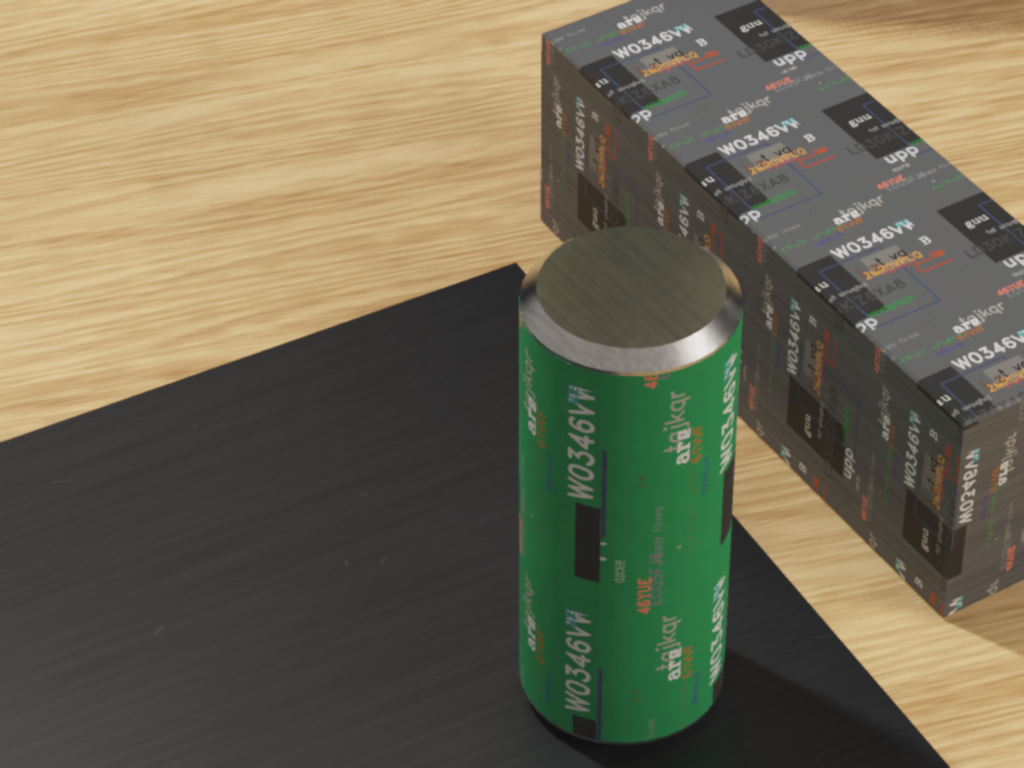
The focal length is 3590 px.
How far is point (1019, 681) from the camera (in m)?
0.94
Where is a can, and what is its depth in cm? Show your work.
Position in the image: (626, 481)
Endpoints: (519, 485), (733, 485)
Size in the image = 733 - 519 = 214 px
Real size ~ 5.2 cm
Depth = focal length * real size / size in the image = 3590 * 5.2 / 214 = 87.2 cm
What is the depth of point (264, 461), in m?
1.00
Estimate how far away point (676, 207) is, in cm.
100.1
